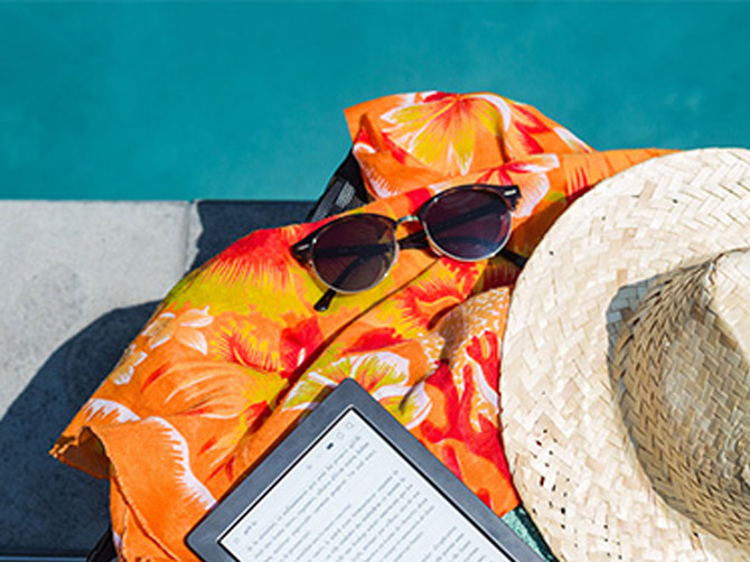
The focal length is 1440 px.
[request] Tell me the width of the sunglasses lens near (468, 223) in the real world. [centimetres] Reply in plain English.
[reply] 5cm or so.
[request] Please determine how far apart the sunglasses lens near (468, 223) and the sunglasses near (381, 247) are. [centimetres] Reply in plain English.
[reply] Looks like 5cm.
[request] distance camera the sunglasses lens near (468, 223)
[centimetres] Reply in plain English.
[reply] The depth is 81cm.
